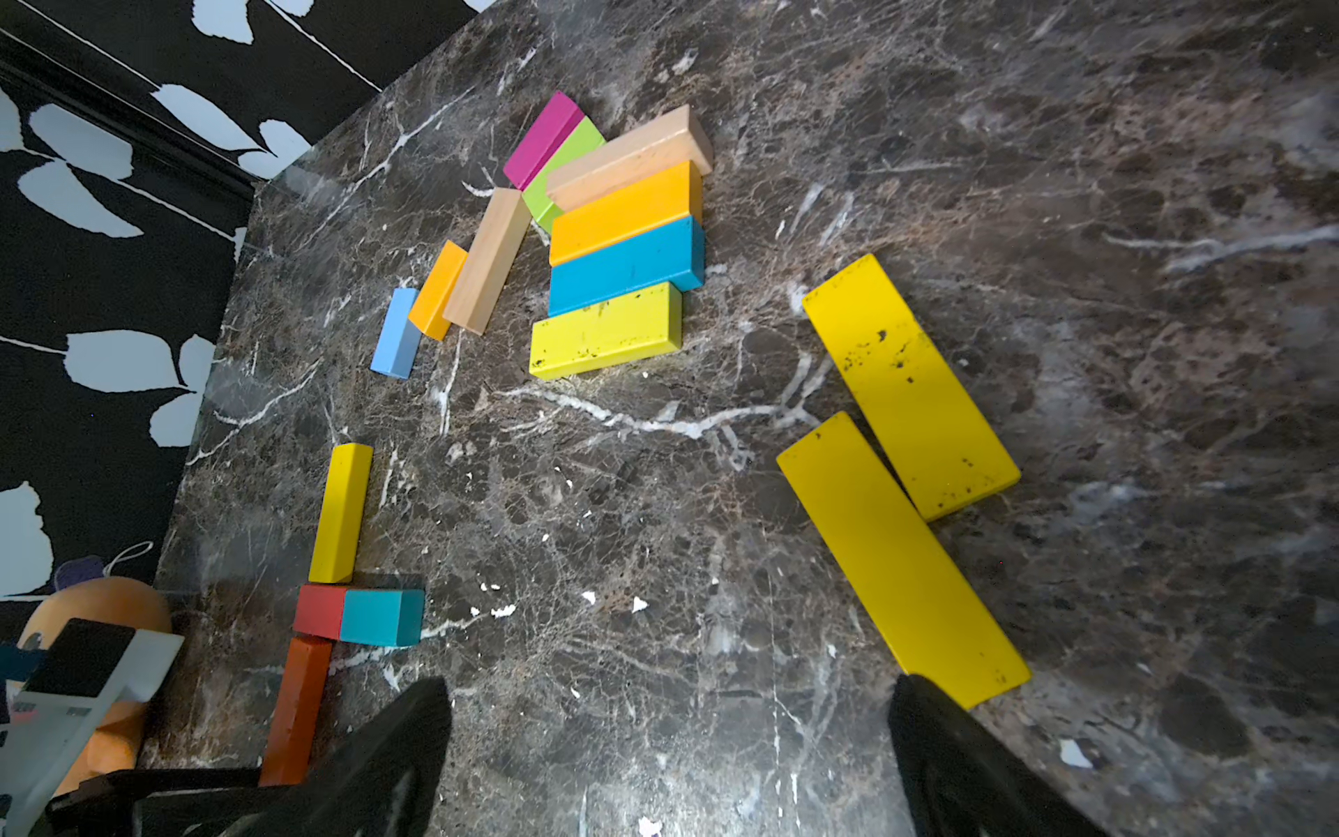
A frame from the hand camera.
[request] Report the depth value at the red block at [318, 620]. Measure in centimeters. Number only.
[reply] 31.2
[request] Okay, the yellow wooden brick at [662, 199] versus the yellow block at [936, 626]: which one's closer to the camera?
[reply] yellow block
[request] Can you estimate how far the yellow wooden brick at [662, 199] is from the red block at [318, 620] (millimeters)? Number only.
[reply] 330
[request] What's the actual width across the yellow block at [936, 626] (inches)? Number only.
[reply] 1.2
